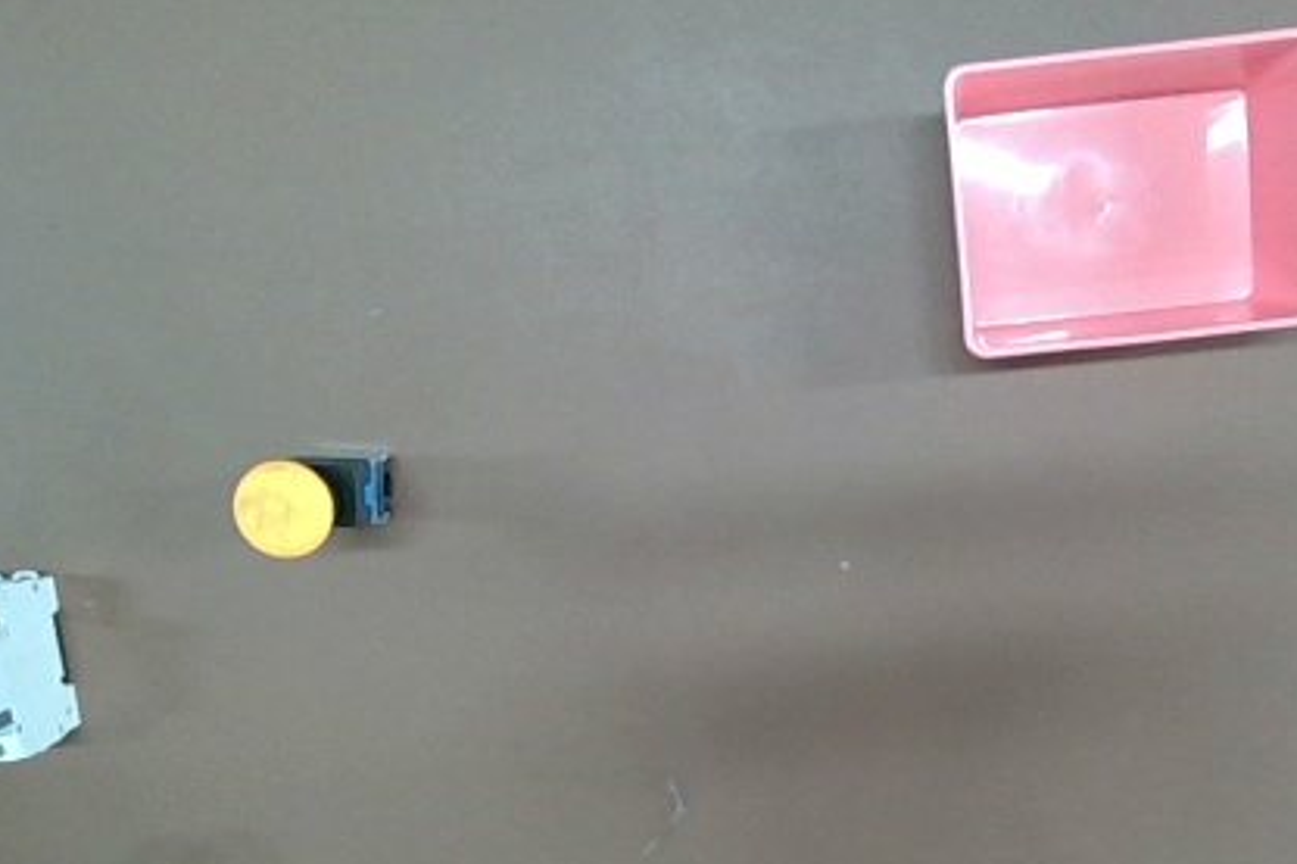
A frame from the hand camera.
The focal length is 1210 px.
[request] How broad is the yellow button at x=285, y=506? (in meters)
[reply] Approx. 0.038 meters
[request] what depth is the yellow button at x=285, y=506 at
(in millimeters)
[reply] Approx. 466 millimeters
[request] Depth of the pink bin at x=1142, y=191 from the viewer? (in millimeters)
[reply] Approx. 521 millimeters
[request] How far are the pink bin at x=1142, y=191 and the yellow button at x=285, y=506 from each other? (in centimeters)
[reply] Approx. 37.7 centimeters
